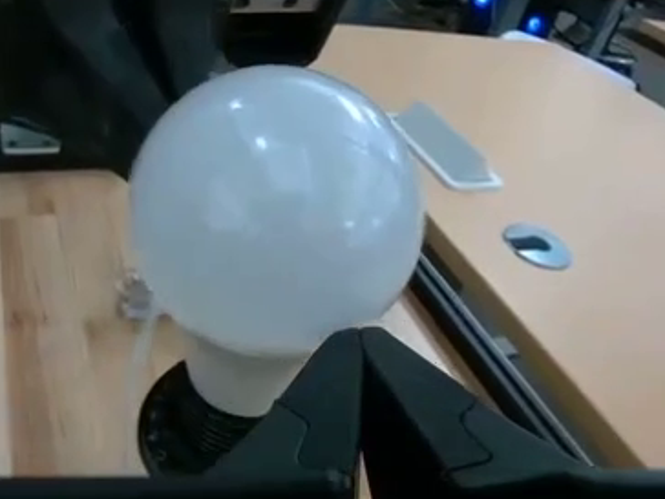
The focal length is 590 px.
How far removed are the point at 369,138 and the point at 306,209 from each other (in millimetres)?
21

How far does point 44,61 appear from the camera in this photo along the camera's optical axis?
0.158 m

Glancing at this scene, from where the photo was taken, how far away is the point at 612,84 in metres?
1.186

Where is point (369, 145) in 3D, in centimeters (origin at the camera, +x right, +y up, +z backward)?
(0.7, 2.1, -12.1)

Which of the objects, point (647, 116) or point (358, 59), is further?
point (647, 116)

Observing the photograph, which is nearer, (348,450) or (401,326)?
(348,450)

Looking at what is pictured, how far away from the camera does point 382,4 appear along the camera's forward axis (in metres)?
3.520

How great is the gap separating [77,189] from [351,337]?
0.498m

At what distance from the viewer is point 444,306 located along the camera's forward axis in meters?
0.510

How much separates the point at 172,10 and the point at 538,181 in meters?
0.669

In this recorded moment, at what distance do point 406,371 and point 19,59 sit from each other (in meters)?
0.137

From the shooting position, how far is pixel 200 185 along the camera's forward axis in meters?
0.113

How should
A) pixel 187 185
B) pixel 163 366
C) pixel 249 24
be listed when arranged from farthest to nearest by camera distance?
1. pixel 163 366
2. pixel 249 24
3. pixel 187 185

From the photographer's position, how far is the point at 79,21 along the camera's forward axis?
0.479 ft

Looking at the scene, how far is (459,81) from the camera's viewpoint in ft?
3.206

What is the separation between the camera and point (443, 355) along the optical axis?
1.582 feet

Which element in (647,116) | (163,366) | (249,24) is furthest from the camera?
(647,116)

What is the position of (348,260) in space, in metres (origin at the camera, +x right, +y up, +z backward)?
(0.003, -0.002, -0.116)

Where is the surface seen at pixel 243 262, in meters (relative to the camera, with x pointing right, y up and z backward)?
(-0.017, -0.002, -0.113)

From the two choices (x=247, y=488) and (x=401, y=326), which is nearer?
(x=247, y=488)

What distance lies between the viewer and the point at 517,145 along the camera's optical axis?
828 millimetres

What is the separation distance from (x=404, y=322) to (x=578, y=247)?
0.851ft

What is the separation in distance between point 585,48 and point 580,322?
9.384 feet
